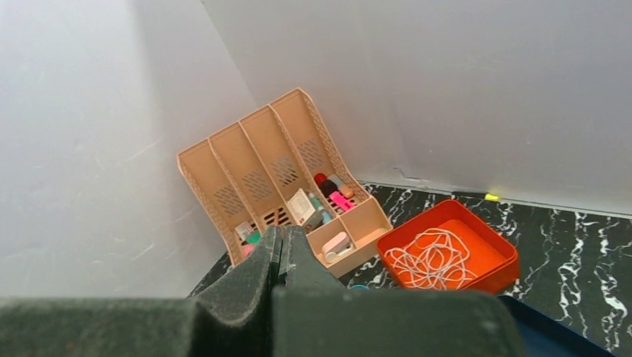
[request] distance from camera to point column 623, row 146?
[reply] 62.7 cm
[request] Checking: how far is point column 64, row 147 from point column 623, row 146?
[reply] 97.3 cm
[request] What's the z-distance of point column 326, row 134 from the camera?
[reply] 90.9 cm
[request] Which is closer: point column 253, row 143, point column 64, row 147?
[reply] point column 64, row 147
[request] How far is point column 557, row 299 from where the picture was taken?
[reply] 60.5 cm
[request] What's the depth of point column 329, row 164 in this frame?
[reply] 102.7 cm
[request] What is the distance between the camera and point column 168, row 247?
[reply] 91.4 cm
